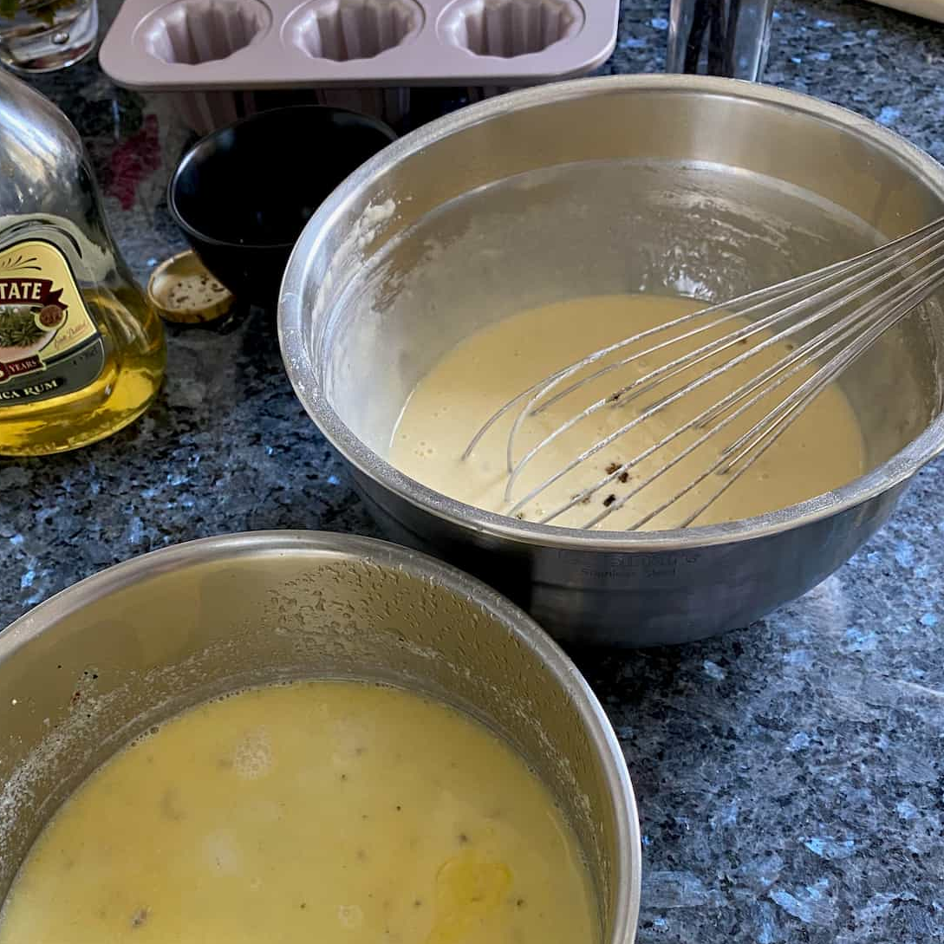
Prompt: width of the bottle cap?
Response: Somewhere near 4.0 cm.

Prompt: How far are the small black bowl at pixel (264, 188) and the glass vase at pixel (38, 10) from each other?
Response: That's roughly 18.8 cm.

